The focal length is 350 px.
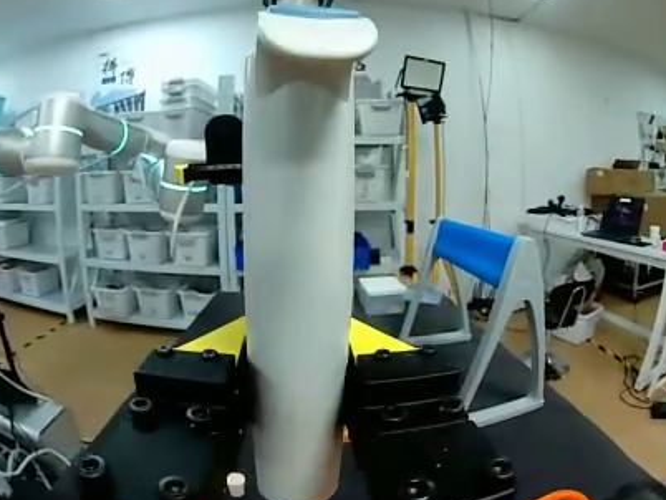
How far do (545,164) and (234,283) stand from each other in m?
2.854

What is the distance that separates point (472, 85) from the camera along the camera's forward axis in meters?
2.585

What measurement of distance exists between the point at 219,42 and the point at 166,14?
630 millimetres

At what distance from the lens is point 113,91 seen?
93.68 inches

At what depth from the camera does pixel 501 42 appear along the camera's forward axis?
8.320ft

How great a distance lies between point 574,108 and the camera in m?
2.677

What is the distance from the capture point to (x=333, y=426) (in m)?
0.087

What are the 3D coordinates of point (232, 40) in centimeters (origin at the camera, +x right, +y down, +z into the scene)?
(-80.2, -169.3, 239.2)

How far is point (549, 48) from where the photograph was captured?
2558 millimetres

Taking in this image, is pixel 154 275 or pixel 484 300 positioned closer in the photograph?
pixel 154 275

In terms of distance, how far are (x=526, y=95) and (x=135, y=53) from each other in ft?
11.726

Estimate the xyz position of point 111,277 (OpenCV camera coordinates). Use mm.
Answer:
(-1830, 296, 2513)

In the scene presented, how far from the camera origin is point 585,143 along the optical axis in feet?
9.007

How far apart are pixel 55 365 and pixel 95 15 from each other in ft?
9.326

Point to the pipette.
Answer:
(302, 222)

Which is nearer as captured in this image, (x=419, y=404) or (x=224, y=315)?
(x=419, y=404)

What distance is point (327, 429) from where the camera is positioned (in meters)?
0.085

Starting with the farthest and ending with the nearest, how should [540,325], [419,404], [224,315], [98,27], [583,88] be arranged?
[583,88] → [98,27] → [224,315] → [540,325] → [419,404]
